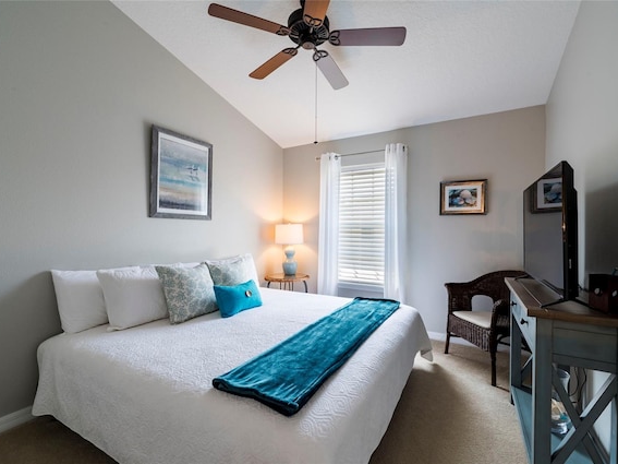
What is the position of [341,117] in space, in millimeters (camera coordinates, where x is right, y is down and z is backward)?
(400, -1386, -3395)

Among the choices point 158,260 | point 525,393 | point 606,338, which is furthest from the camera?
point 158,260

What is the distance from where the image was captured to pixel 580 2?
1770 mm

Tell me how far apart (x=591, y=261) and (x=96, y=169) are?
3483mm

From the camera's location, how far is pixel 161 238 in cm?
276

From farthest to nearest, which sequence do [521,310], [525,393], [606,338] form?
[525,393] > [521,310] > [606,338]

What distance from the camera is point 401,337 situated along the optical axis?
1.93 metres

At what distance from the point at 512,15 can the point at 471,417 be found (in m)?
2.80

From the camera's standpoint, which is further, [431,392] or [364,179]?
[364,179]

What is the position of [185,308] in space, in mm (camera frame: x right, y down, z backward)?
(-937, 581, -2171)

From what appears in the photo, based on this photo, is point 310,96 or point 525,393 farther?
point 310,96

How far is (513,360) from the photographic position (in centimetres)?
211

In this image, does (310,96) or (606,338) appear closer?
(606,338)

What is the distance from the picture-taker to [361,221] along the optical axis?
3.80 m

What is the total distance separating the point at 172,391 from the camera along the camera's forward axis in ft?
4.07

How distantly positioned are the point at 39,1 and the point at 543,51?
3693 mm

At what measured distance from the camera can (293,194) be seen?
14.1ft

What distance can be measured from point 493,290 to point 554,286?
4.82 feet

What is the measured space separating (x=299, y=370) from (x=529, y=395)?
1.84 metres

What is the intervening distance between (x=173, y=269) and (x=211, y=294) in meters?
0.37

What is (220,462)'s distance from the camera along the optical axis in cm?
103

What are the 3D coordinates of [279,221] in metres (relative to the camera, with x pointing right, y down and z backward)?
(-0.45, -0.17, -4.38)

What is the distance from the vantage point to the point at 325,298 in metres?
2.76
